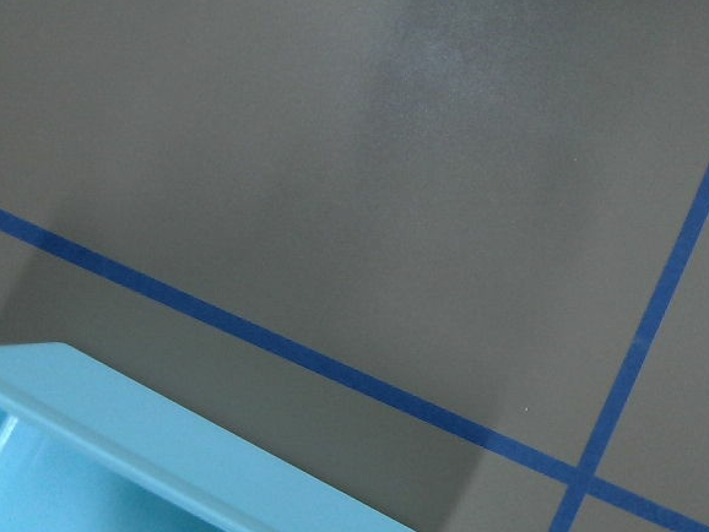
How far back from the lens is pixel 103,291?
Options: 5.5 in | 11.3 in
11.3 in
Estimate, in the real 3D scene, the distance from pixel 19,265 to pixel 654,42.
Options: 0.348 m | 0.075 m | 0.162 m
0.348 m
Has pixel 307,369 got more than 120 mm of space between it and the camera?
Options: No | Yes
Yes
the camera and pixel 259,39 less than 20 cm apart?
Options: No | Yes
No
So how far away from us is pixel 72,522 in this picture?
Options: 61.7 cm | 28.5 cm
28.5 cm
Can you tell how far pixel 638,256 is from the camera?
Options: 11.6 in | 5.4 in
11.6 in
